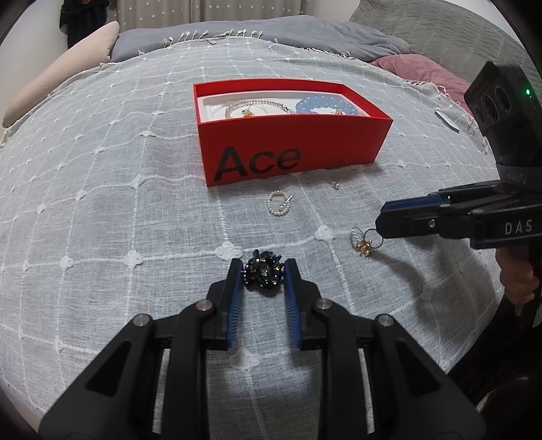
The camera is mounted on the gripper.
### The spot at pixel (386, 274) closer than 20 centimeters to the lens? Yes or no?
Yes

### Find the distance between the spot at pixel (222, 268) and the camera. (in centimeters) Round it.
Somewhere near 13 centimeters.

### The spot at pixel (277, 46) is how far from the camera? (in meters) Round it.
0.52 meters.

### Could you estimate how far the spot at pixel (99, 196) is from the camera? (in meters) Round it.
About 0.15 meters from the camera.

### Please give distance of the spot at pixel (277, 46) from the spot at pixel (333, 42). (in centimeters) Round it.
Around 37 centimeters.

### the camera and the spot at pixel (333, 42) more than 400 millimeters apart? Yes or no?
Yes

